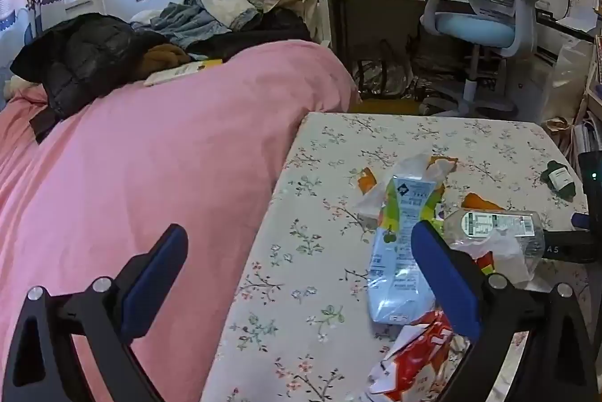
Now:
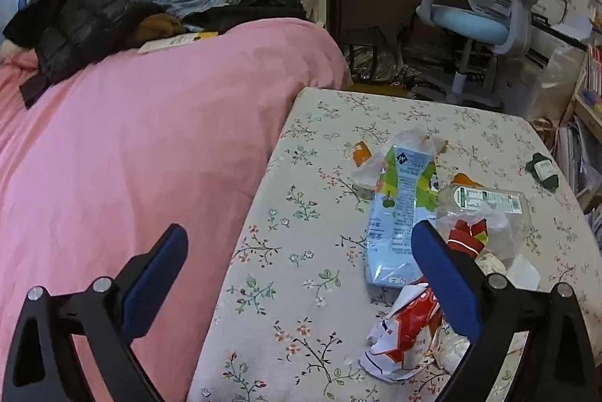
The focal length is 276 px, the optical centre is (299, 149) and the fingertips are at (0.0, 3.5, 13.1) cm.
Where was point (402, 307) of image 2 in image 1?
[400, 349]
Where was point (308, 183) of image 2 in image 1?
[312, 215]
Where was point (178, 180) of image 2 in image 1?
[183, 214]
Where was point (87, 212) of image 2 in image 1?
[95, 247]
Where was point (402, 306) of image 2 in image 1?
[400, 348]
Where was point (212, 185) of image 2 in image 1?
[216, 220]
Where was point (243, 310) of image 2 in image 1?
[245, 347]
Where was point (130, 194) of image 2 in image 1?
[136, 228]
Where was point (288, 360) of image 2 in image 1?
[288, 396]
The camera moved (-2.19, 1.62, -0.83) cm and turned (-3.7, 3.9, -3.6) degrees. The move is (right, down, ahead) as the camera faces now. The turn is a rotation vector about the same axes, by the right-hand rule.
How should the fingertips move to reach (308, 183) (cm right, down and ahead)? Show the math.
Match in image 1: (312, 215)
Lens distortion: small
With the camera's turn undone = (312, 215) rotated by (3.7, -3.9, 3.6) degrees = (290, 196)
Disparity in x = 290 - 308 = -18 px
Pixels from centre = 290 - 299 = -9 px
Depth = (focal length · move right - pixels from centre · move ahead) / disparity = (276 · (-2.19) - (-9) · (-0.83)) / (-18) = (-604.44 - 7.47) / (-18) = -611.91 / (-18) = 34.0 cm
Right of the camera = (x - centre x) · depth / focal length = (308 - 299) · 34.0 / 276 = 1.1 cm
Down from the camera = (y - centre y) · depth / focal length = (183 - 149) · 34.0 / 276 = 4.2 cm
Offset = (right, down, depth) - fingertips = (1.1, 4.2, 34.0) - (0.0, 3.5, 13.1) = (1.1, 0.7, 20.9) cm
Would closing now pinch that exact spot? no
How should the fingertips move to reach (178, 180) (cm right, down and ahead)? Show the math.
Match in image 1: (183, 214)
Lens distortion: too large to triangulate
Depth by eye ≈ 28.4 cm
Right of the camera ≈ -13.4 cm
Down from the camera ≈ 3.5 cm
Offset = (right, down, depth) - fingertips = (-13.4, 3.5, 28.4) - (0.0, 3.5, 13.1) = (-13.4, 0.0, 15.3) cm
Would closing now pinch that exact spot? no
